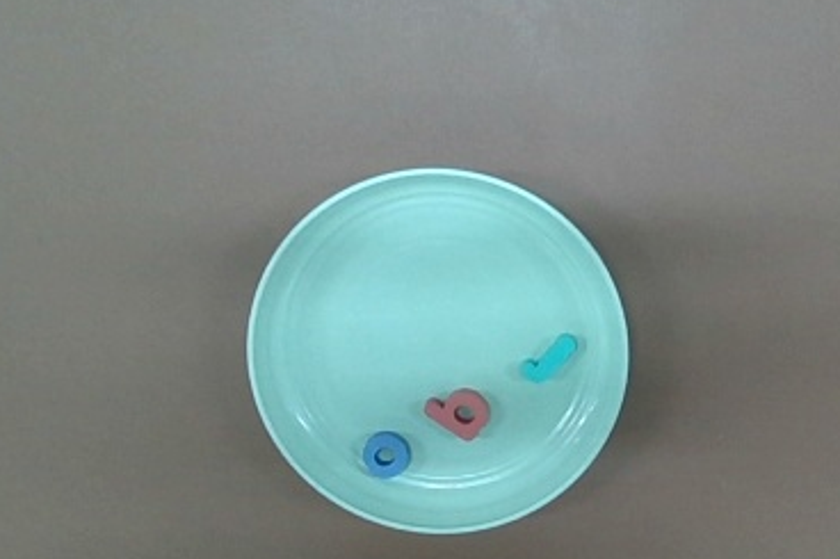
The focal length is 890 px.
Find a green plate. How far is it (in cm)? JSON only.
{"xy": [423, 281], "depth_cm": 47.2}
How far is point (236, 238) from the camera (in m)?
0.470
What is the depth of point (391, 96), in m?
0.455
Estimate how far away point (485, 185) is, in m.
0.445
